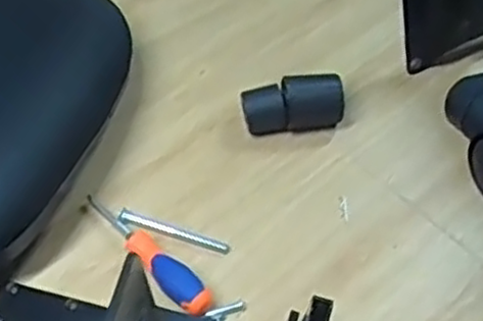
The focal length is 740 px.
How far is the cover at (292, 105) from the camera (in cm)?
82.1
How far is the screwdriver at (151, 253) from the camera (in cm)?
73.9
